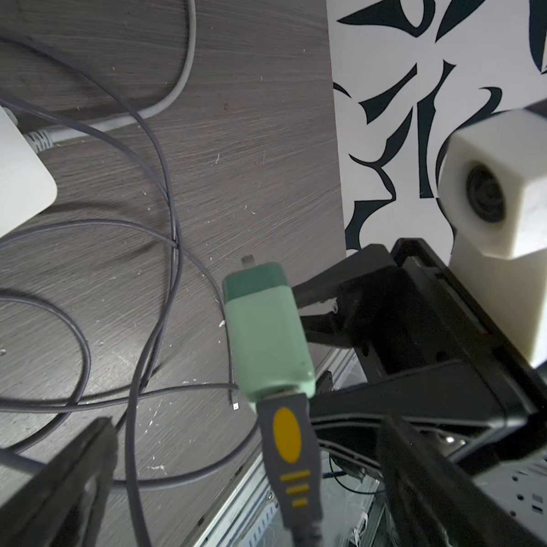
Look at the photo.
the grey USB plug at (289, 450) left/right of gripper: Right.
up/down move to align with the green charger at (264, 331) (tool frame): Up by 1 in.
